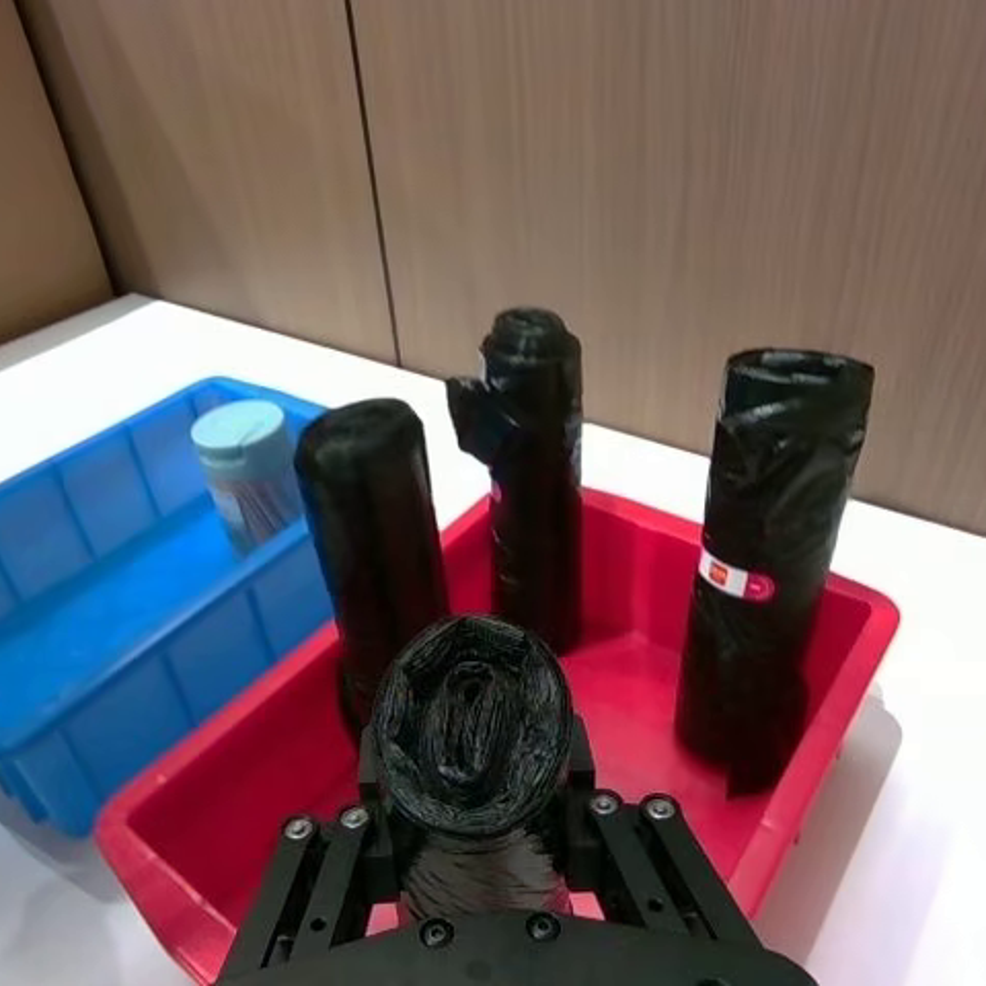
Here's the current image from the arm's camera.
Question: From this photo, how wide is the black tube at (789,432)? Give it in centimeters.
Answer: approx. 4.2 cm

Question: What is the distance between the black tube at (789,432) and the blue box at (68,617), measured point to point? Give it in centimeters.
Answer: approx. 37.5 cm

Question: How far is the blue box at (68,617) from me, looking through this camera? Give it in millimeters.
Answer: approx. 437 mm

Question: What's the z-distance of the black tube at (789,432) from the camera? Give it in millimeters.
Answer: approx. 247 mm

